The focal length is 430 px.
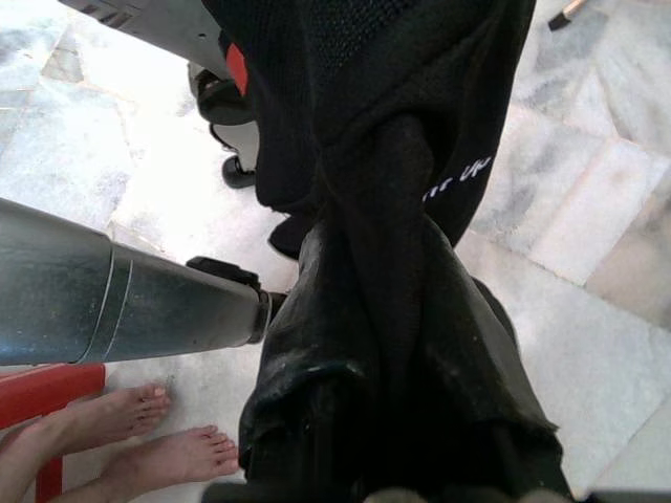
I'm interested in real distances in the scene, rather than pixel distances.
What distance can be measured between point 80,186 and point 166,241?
22.8cm

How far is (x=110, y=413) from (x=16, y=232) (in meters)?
0.585

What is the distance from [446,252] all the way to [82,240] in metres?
0.244

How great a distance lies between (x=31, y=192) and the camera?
85.9 cm

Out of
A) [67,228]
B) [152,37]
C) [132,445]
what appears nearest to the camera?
[67,228]

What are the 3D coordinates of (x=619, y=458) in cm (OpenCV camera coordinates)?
(45.5, 33.8, 67.5)

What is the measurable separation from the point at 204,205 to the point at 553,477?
81.6cm

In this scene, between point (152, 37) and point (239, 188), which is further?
point (239, 188)

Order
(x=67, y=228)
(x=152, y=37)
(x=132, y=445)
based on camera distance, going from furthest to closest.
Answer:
(x=132, y=445) → (x=152, y=37) → (x=67, y=228)

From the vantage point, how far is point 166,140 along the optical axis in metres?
0.855

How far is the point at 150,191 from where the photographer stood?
2.737 feet

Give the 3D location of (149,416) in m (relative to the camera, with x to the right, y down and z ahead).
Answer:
(-0.323, 0.291, 0.725)

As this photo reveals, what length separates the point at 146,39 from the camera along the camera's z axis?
1.129 feet

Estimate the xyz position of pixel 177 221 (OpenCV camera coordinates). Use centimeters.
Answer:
(-30.8, -5.1, 81.7)

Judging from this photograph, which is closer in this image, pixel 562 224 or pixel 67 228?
pixel 67 228

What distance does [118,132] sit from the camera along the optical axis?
2.849 ft

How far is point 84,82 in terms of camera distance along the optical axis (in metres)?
0.900

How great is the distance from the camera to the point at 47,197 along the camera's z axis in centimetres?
85.3

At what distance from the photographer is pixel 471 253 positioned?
750mm

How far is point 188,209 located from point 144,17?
531mm

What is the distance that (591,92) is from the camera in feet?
2.571

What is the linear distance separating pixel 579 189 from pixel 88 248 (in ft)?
2.562
